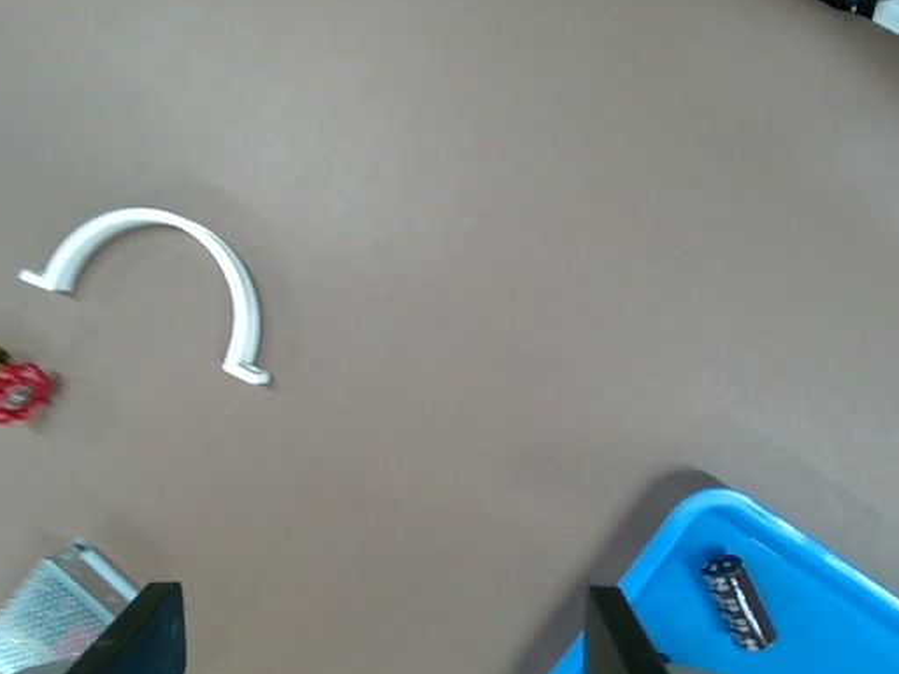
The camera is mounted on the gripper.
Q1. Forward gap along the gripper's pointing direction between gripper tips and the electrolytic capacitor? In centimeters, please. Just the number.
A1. 30.0

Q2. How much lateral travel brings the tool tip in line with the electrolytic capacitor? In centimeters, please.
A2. right by 23.2

